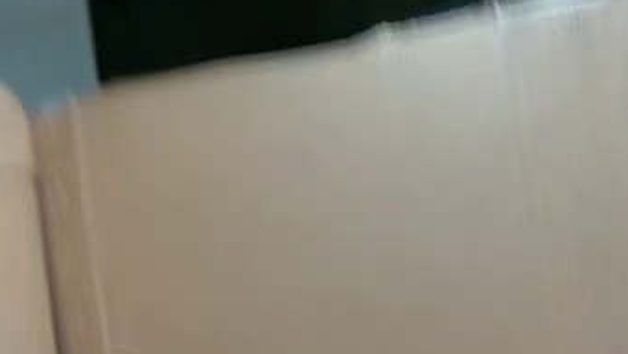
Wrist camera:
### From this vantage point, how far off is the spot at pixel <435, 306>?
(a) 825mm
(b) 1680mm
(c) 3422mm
a

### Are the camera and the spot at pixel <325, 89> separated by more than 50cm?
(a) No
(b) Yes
b

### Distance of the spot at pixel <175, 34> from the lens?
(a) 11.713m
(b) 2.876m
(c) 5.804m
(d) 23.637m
b

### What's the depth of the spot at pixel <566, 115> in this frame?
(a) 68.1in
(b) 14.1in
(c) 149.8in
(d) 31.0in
d

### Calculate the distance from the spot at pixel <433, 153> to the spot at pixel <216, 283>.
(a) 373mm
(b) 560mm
a

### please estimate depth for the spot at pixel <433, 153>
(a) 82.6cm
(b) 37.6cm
a

